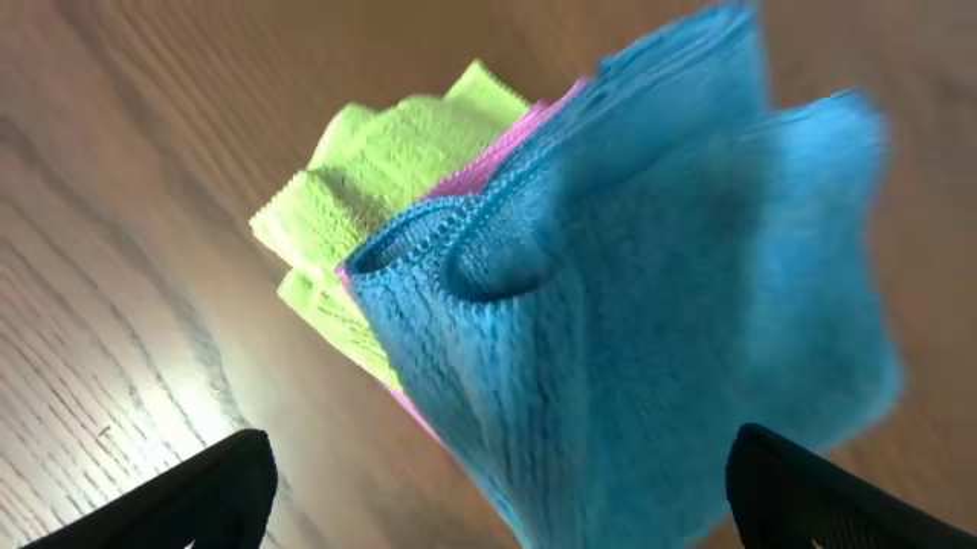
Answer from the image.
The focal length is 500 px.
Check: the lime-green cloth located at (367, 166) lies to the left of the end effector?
yes
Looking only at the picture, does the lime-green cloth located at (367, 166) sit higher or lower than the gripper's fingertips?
higher
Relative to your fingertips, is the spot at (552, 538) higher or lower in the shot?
lower
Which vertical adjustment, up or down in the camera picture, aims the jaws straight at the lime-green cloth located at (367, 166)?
up
